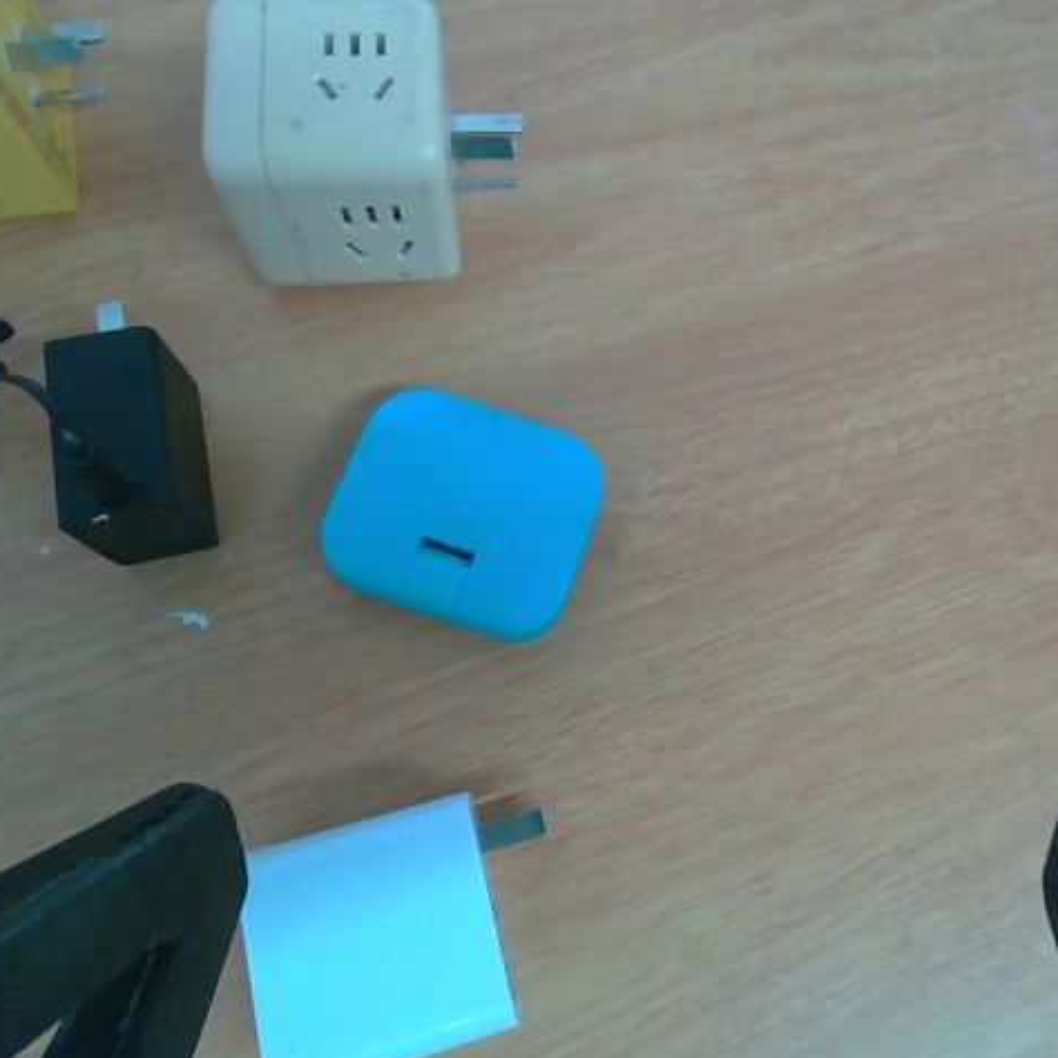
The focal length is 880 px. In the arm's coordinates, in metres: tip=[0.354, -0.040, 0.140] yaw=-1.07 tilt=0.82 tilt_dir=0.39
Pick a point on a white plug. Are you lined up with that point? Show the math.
White plug: pixel (331, 139)
Spot straight below the gripper: (584, 848)
Offset right in the picture ≈ -0.071 m
Offset up in the picture ≈ 0.157 m
Picture right, in the arm's axes = (cos(yaw), sin(yaw)) = (cos(-1.07), sin(-1.07)) = (0.480, -0.877)
Picture up, in the arm's axes = (-sin(yaw), cos(yaw)) = (0.877, 0.480)
Move = offset right · picture right + offset up · picture up = -0.071 · (0.480, -0.877) + 0.157 · (0.877, 0.480) = (0.104, 0.138) m
Target = tip + move = (0.354, -0.040) + (0.104, 0.138) = (0.458, 0.098) m
Distance to move = √(0.104² + 0.138²) = 0.173 m
Lined up (within 0.02 m)? 0.173 ≥ 0.02, so no
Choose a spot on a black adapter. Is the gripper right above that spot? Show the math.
Black adapter: pixel (135, 467)
Spot straight below the gripper: (584, 848)
Offset right in the picture ≈ -0.109 m
Offset up in the picture ≈ 0.080 m
Picture right, in the arm's axes = (cos(yaw), sin(yaw)) = (cos(-1.07), sin(-1.07)) = (0.480, -0.877)
Picture up, in the arm's axes = (-sin(yaw), cos(yaw)) = (0.877, 0.480)
Move = offset right · picture right + offset up · picture up = -0.109 · (0.480, -0.877) + 0.080 · (0.877, 0.480) = (0.018, 0.134) m
Target = tip + move = (0.354, -0.040) + (0.018, 0.134) = (0.372, 0.094) m
Distance to move = √(0.018² + 0.134²) = 0.135 m
Lined up (within 0.02 m)? 0.135 ≥ 0.02, so no
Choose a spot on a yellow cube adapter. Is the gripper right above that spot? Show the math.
Yellow cube adapter: pixel (5, 143)
Spot straight below the gripper: (584, 848)
Offset right in the picture ≈ -0.161 m
Offset up in the picture ≈ 0.170 m
Picture right, in the arm's axes = (cos(yaw), sin(yaw)) = (cos(-1.07), sin(-1.07)) = (0.480, -0.877)
Picture up, in the arm's axes = (-sin(yaw), cos(yaw)) = (0.877, 0.480)
Move = offset right · picture right + offset up · picture up = -0.161 · (0.480, -0.877) + 0.170 · (0.877, 0.480) = (0.072, 0.223) m
Target = tip + move = (0.354, -0.040) + (0.072, 0.223) = (0.426, 0.183) m
Distance to move = √(0.072² + 0.223²) = 0.234 m
Lined up (within 0.02 m)? 0.234 ≥ 0.02, so no
